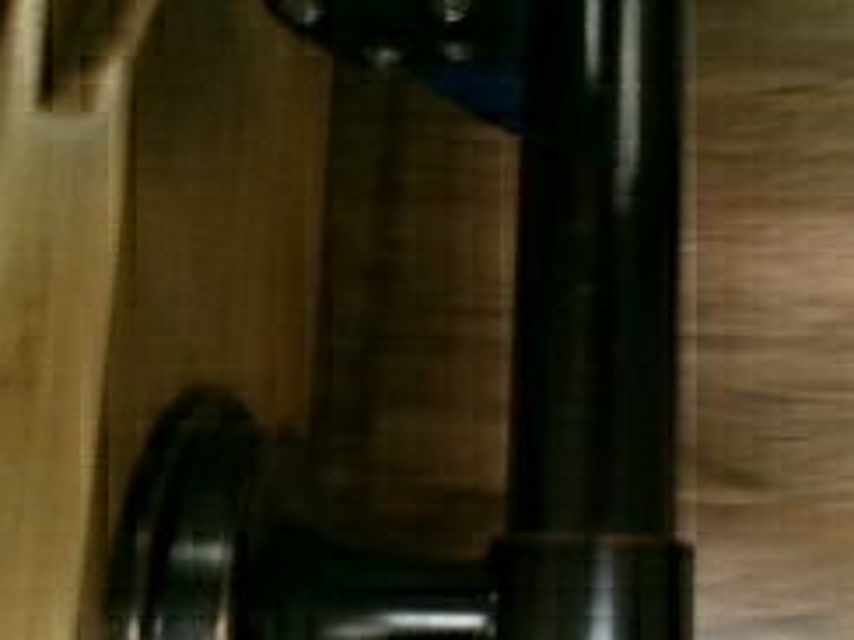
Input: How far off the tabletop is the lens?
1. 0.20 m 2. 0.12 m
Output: 1.
